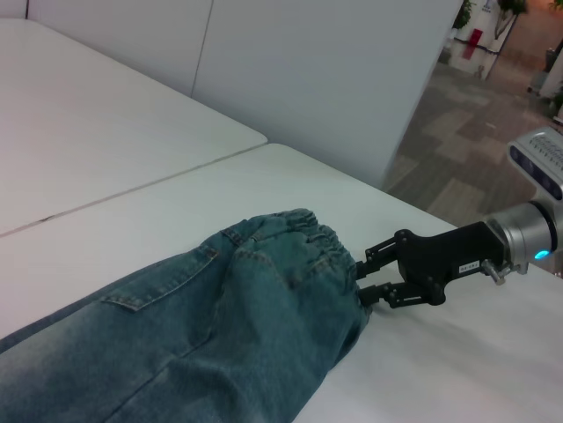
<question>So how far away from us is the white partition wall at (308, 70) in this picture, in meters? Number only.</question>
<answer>0.902</answer>
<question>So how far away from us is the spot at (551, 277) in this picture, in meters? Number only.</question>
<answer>0.754</answer>
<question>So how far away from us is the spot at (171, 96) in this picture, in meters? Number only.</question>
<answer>0.964</answer>
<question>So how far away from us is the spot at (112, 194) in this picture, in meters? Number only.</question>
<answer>0.601</answer>
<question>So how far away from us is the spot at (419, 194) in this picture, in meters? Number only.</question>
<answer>2.651</answer>
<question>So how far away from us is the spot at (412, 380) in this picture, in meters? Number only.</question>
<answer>0.477</answer>
